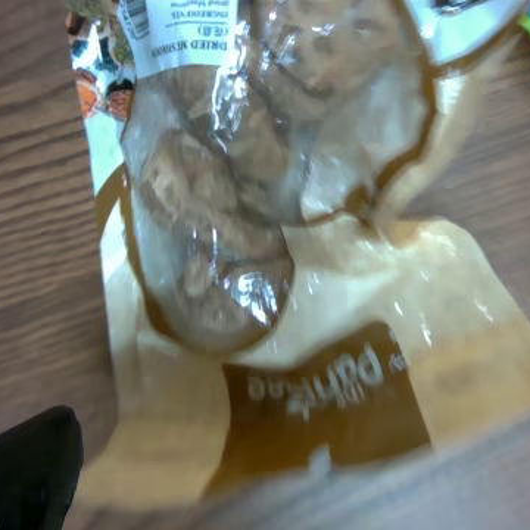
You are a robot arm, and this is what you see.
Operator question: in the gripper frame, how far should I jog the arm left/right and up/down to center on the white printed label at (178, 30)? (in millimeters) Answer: The gripper should go 41 mm to the left and 73 mm up.
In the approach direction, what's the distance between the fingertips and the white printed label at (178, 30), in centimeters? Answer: Looks like 7.9 cm.
